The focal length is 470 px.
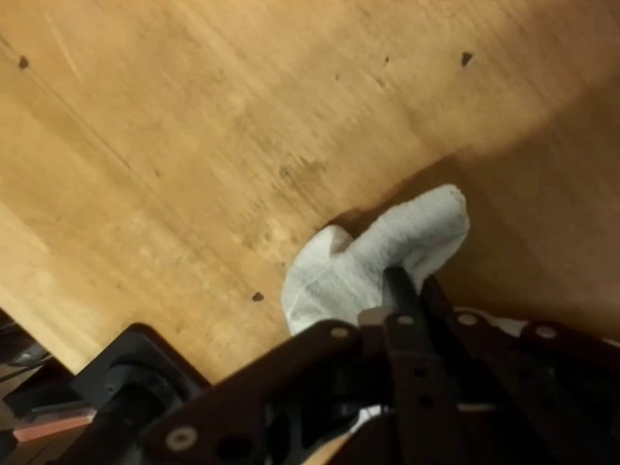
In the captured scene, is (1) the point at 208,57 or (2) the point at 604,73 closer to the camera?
(2) the point at 604,73

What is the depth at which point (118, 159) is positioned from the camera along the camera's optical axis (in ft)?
0.763

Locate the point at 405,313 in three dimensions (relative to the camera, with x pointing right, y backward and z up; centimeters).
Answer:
(2.7, -13.1, -2.3)

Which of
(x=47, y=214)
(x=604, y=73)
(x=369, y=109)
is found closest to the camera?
(x=604, y=73)

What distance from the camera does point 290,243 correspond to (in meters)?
0.222

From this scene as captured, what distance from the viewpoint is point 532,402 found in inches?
3.44

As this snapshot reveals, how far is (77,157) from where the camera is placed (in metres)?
0.240

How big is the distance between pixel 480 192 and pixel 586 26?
0.065m

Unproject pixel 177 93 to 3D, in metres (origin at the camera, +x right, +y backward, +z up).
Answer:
(-0.057, -0.208, 0.060)

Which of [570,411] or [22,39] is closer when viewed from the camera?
[570,411]

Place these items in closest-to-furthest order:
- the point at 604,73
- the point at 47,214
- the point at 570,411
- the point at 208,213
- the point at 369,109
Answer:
the point at 570,411 < the point at 604,73 < the point at 369,109 < the point at 208,213 < the point at 47,214

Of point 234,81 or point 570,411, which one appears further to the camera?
point 234,81

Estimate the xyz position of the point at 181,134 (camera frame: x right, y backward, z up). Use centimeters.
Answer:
(-5.8, -21.6, 4.4)

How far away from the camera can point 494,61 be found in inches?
6.47

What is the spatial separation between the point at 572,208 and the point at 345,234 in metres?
0.088

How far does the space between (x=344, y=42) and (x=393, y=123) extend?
3.5 cm

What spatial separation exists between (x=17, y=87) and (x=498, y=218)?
23.0cm

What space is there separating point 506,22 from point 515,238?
0.266ft

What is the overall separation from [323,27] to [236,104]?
49mm

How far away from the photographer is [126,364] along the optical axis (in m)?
0.275

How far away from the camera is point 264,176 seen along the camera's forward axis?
21.2 centimetres

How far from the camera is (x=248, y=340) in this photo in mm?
257

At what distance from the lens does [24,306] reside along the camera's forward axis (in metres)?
0.300
